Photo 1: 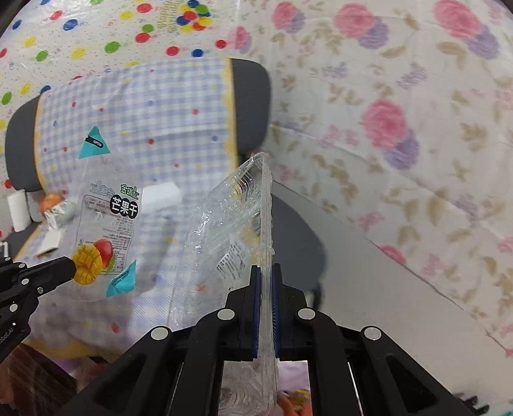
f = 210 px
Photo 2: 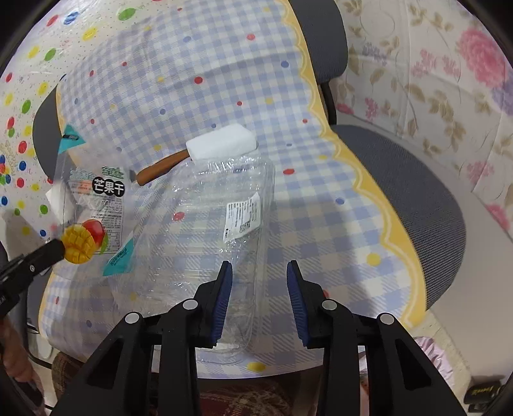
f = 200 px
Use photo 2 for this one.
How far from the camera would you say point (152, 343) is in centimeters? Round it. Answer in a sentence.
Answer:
I'd say 6 cm.
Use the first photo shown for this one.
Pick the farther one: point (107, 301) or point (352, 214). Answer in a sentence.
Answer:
Point (352, 214) is more distant.
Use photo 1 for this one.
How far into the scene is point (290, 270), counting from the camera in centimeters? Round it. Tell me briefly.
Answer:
About 31 cm.
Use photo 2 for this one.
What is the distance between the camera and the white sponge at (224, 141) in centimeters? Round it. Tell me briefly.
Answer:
29 cm from the camera.
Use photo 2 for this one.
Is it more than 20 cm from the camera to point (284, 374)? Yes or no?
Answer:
No
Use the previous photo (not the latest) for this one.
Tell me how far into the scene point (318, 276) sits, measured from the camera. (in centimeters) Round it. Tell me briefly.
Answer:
Somewhere near 31 cm.
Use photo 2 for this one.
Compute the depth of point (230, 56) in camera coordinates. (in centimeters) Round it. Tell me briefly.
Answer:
About 26 cm from the camera.
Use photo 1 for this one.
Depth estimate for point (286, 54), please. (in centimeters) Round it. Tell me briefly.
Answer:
About 51 cm.
